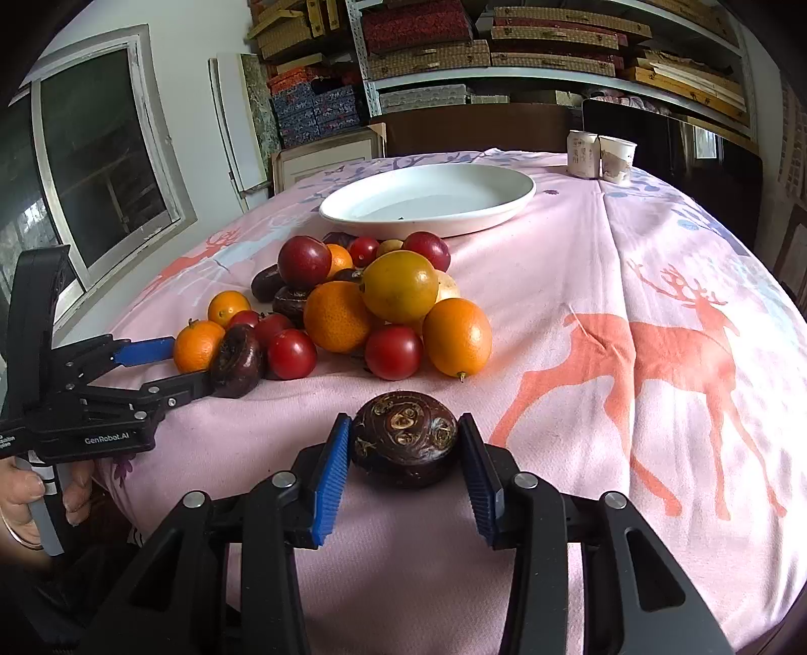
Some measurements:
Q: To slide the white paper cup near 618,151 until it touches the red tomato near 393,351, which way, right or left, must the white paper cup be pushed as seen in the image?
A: Left.
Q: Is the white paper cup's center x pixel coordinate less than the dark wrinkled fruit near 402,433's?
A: No.
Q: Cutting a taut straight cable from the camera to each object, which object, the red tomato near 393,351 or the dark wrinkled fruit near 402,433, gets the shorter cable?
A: The dark wrinkled fruit.
